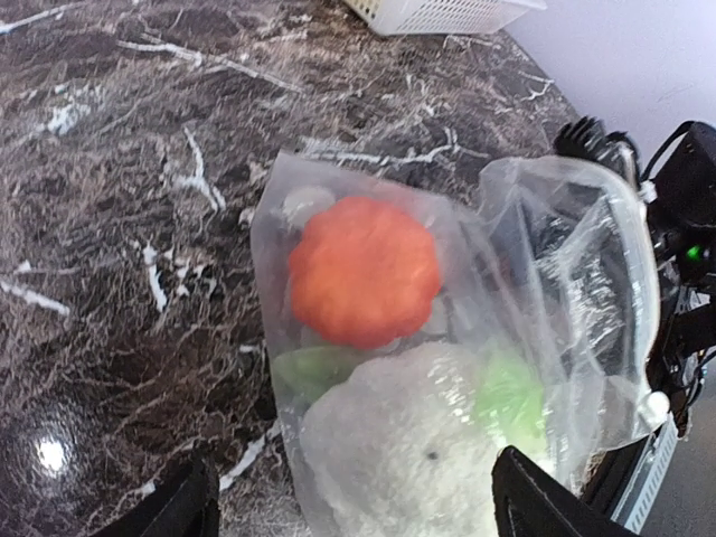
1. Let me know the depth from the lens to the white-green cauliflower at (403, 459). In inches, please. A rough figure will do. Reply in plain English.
5 inches or so.
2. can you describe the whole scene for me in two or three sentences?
a clear plastic bag holding a round red-orange item and a bumpy white one with green bits sits on a dark, marbled surface with white veins. part of a white basket shows at the top, and there's some black equipment with a small green light on the right. dark gripper fingers poke in at the bottom edge.
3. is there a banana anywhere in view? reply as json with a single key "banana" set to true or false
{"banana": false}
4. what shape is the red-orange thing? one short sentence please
it's roundish with a slightly bumpy outline.
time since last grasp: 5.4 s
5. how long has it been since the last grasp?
5.4 s
